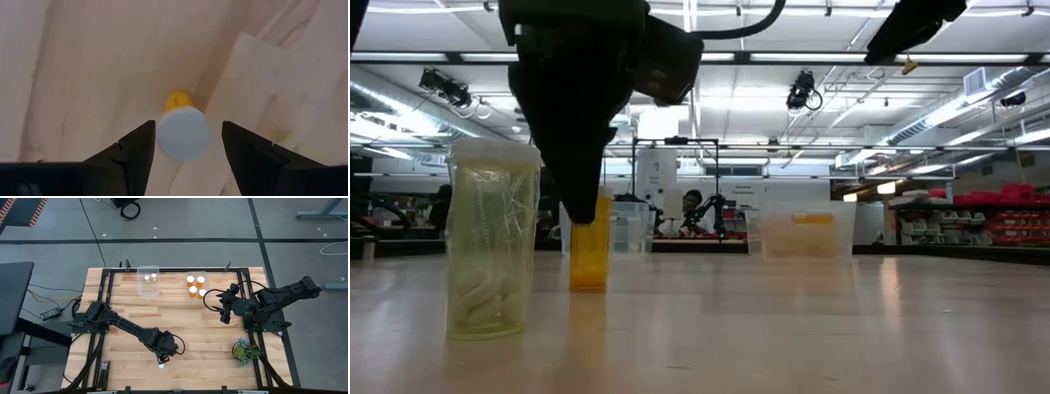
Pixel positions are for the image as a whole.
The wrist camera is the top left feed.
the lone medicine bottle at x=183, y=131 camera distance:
9 centimeters
